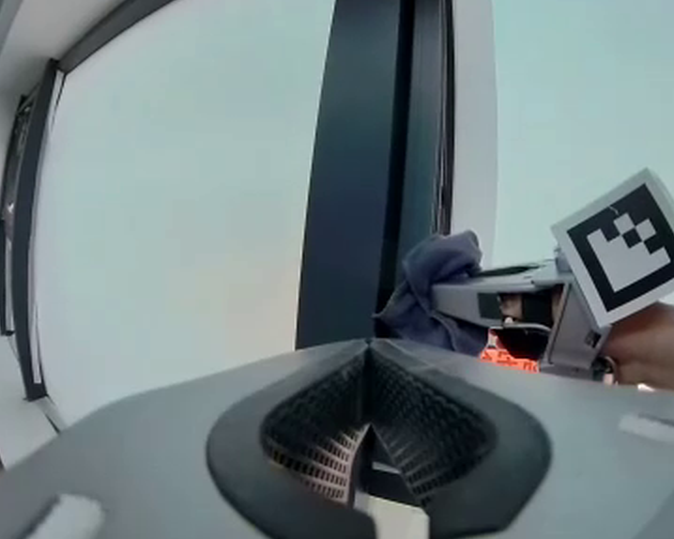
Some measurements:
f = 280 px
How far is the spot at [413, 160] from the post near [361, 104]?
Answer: 7.2cm
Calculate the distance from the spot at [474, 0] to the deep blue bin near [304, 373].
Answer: Not in frame
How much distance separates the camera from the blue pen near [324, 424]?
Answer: Not in frame
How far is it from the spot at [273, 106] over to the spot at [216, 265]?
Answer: 34.7cm
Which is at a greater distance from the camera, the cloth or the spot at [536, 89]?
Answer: The spot at [536, 89]
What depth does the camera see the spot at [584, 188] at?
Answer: 35.3cm
